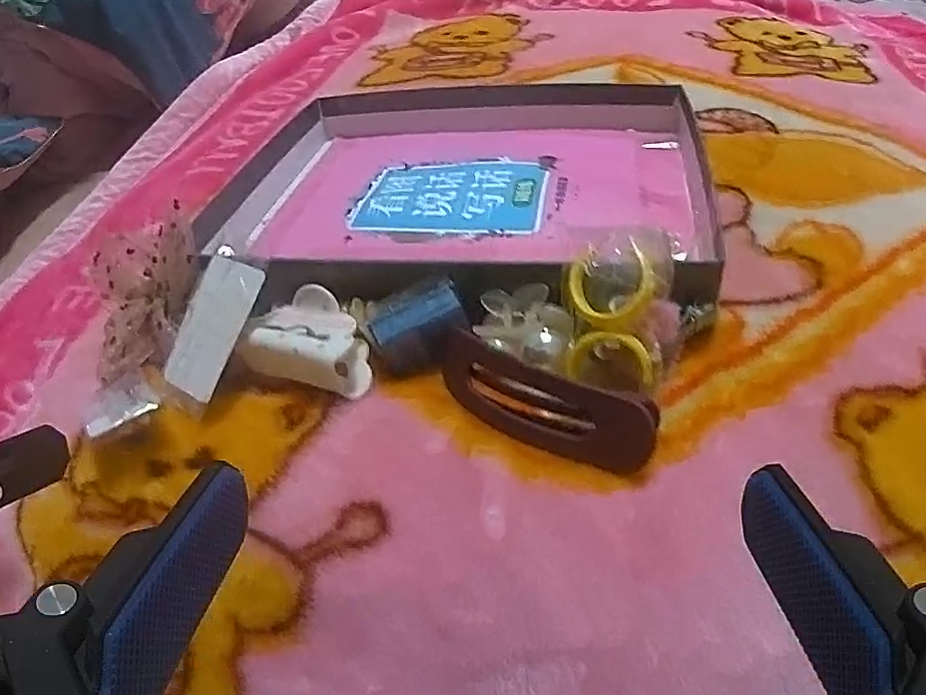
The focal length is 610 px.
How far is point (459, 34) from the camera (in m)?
0.684
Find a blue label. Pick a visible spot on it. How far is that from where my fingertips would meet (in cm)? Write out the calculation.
Where the fingertips would meet: pixel (498, 469), depth ~ 12.9 cm
Blue label: pixel (451, 205), depth ~ 39.2 cm
Forward = object depth - fingertip depth = 39.2 - 12.9 = 26.3 cm
Right of the fingertips ~ -2.8 cm
Down from the fingertips ~ -9.8 cm
Straight-line distance = sqrt(forward**2 + right**2 + down**2) = sqrt(26.3**2 + (-2.8)**2 + (-9.8)**2) = 28.2 cm
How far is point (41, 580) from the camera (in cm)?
21.3
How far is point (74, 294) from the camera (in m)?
0.381
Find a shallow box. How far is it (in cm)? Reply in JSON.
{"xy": [686, 115], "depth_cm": 41.1}
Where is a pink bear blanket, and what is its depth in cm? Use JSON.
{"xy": [551, 694], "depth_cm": 17.5}
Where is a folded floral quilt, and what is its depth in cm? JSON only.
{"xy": [2, 65], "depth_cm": 51.2}
